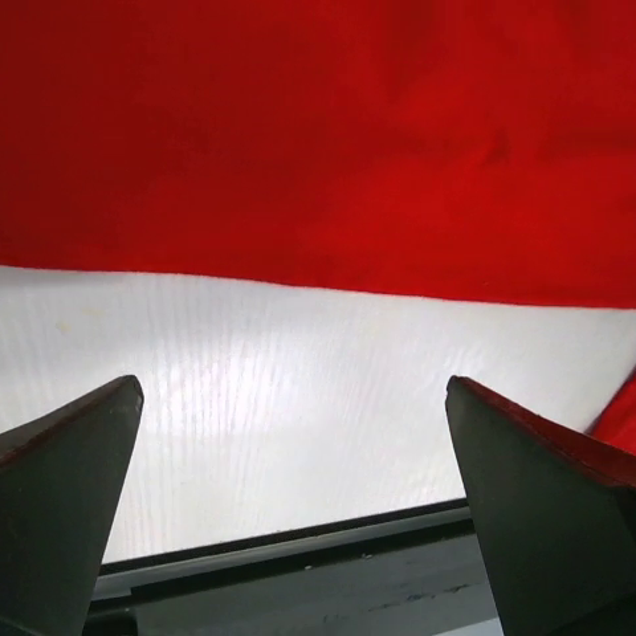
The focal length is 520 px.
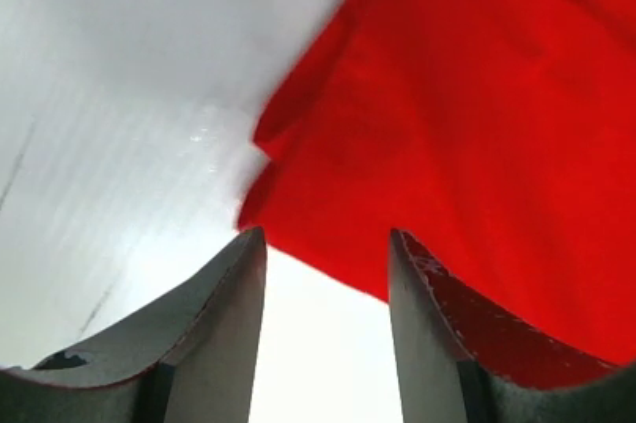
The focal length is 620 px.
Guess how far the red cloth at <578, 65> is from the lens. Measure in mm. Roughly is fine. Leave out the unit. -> 179
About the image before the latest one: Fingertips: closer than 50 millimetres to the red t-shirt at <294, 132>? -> No
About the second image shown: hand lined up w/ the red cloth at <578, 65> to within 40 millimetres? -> No
